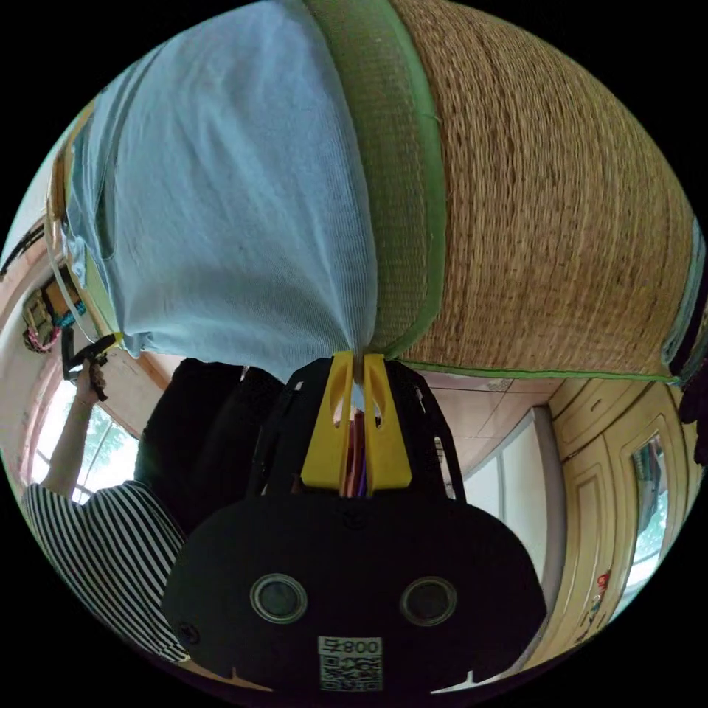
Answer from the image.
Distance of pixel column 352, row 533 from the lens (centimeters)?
Pixel column 352, row 533 sits about 4.2 cm away.
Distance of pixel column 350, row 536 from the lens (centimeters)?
Pixel column 350, row 536 sits about 4.1 cm away.
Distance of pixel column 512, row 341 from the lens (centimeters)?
Pixel column 512, row 341 sits about 14.4 cm away.
